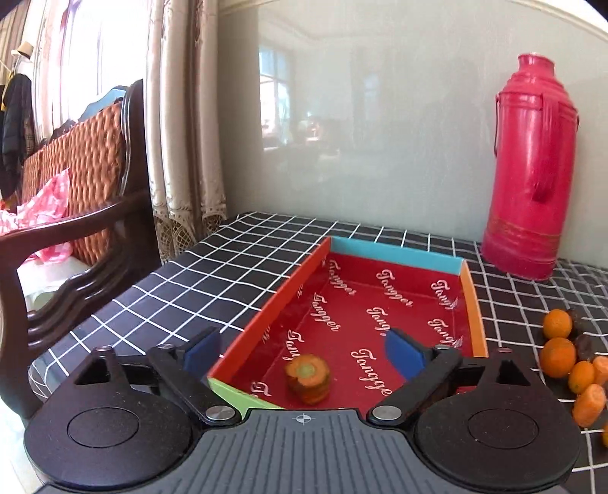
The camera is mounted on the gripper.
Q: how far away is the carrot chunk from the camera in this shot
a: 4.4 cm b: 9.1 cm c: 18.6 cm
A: c: 18.6 cm
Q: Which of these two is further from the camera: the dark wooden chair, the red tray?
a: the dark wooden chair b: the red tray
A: a: the dark wooden chair
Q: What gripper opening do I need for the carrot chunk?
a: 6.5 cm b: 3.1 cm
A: b: 3.1 cm
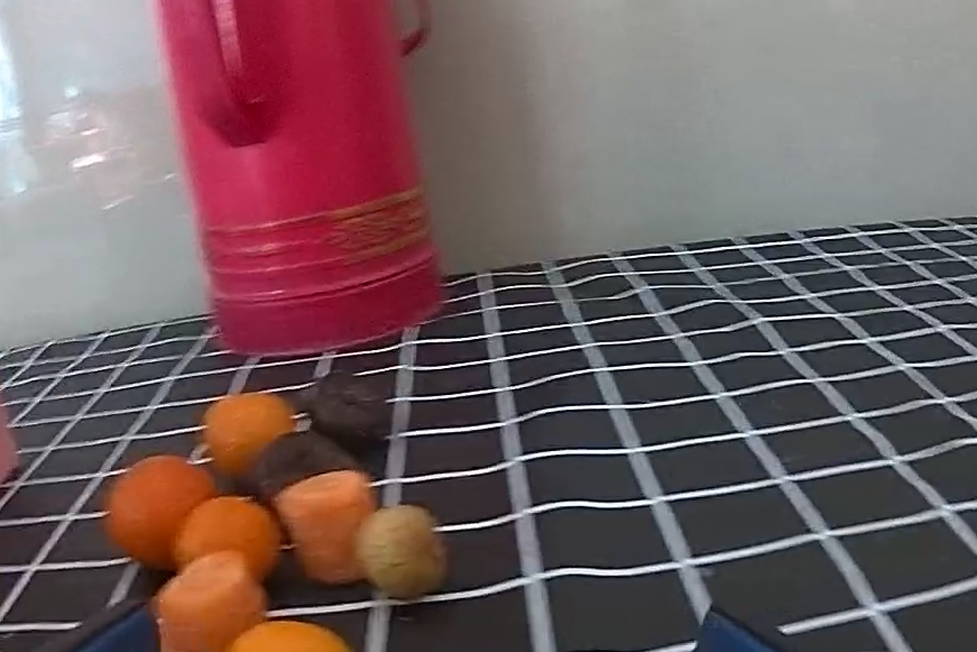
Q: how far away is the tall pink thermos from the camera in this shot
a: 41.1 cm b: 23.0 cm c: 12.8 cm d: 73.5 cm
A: a: 41.1 cm
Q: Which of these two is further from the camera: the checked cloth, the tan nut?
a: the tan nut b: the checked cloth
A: b: the checked cloth
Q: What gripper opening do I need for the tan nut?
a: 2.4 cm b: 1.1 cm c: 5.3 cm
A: a: 2.4 cm
